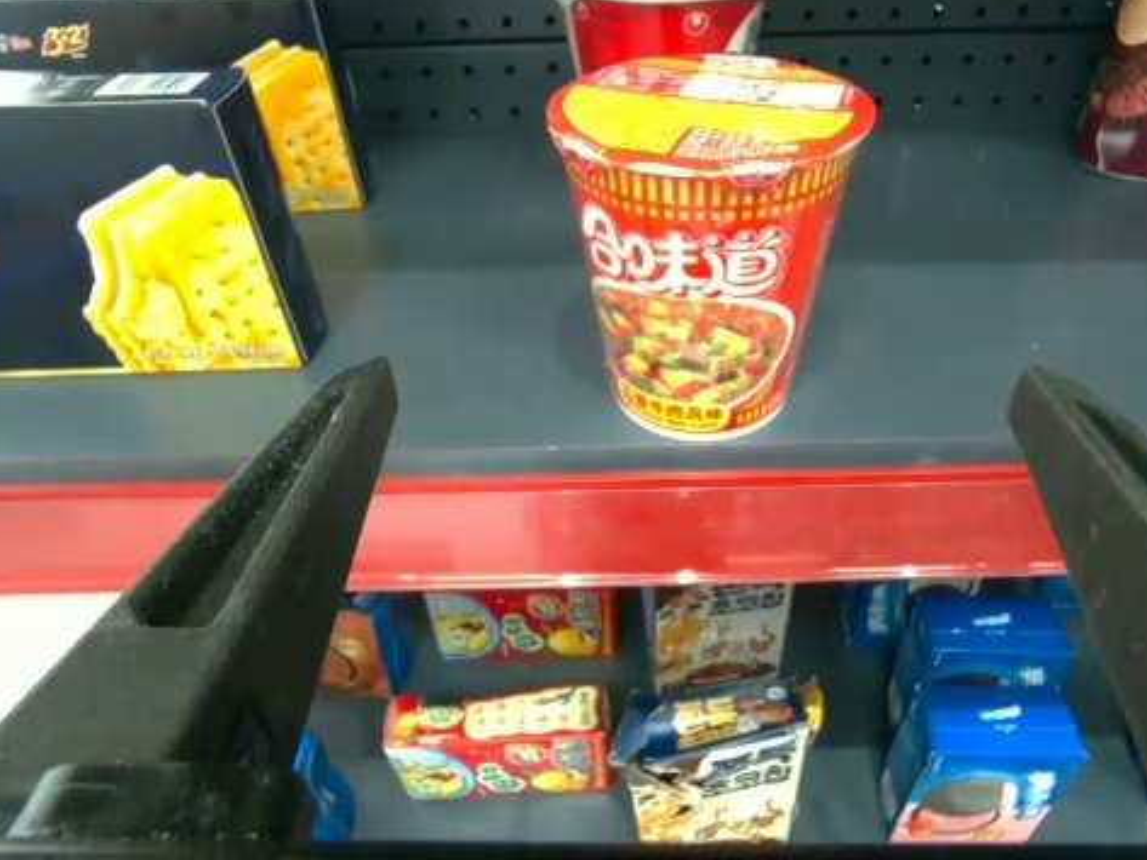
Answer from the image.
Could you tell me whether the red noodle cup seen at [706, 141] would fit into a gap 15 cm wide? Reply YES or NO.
YES

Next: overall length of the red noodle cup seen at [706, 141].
Approximately 11.1 cm

